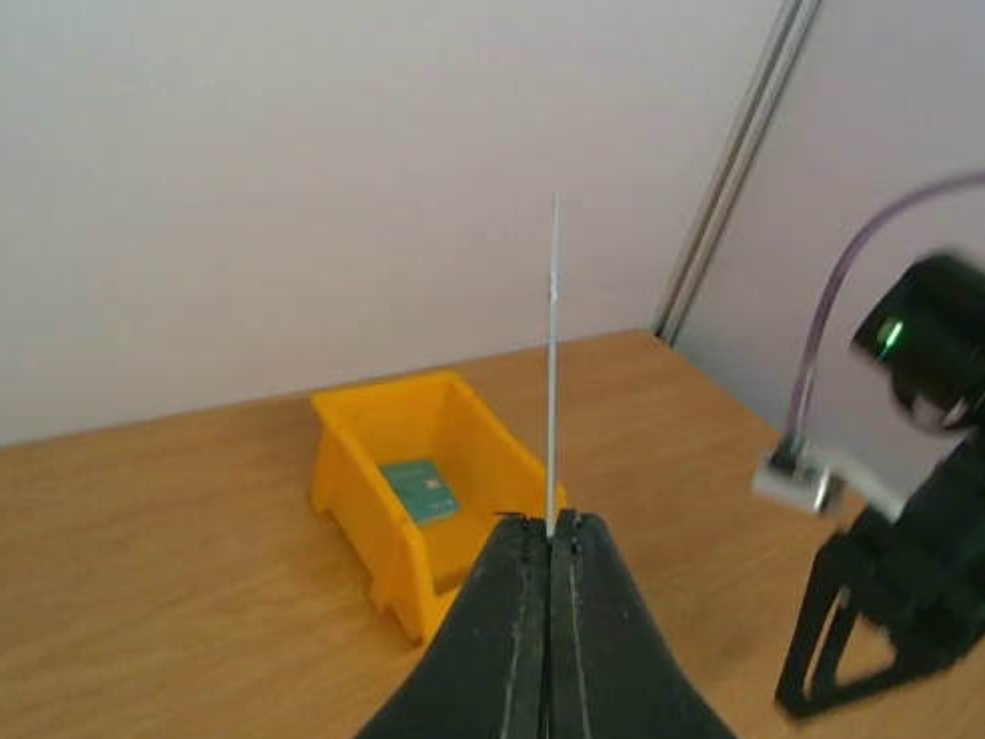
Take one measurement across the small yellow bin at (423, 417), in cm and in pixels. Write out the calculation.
Actual span ≈ 12.9 cm
Opposite edges: (349, 538), (487, 407)
Span in the image = √((487 − 349)² + (538 − 407)²) = 190 px
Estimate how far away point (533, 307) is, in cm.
79.7
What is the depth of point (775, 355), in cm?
86.2
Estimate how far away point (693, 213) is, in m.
0.89
